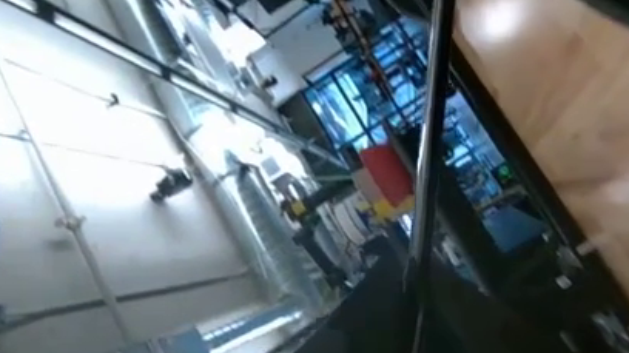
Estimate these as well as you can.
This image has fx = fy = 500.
Q1. Now find how far the spot at pixel (x=273, y=76) is from the spot at pixel (x=518, y=102). (in m)
A1. 4.83 metres.

Q2. How far back from the lens is the spot at pixel (x=273, y=76)? (in m)
A2. 5.20 metres.

Q3. Please estimate how far the spot at pixel (x=215, y=327) lies from the spot at pixel (x=130, y=159). (in m)
A3. 1.55 metres.

Q4. How far apart, point to point, are the spot at pixel (x=105, y=346) and the spot at pixel (x=45, y=85)? (in m)
A4. 1.97 metres.

Q5. What is the distance between the camera and the spot at pixel (x=130, y=159)? (in m)
A5. 4.25 metres.

Q6. Give the depth of the spot at pixel (x=327, y=242) relative to the camera. (in m)
A6. 1.33 metres.

Q7. Identify whichever of the spot at pixel (x=45, y=85) and the spot at pixel (x=518, y=102) lies farther from the camera.
A7. The spot at pixel (x=45, y=85).

Q8. How far does the spot at pixel (x=215, y=327) lie from the point of view of this shot? (in m)
A8. 3.75 metres.

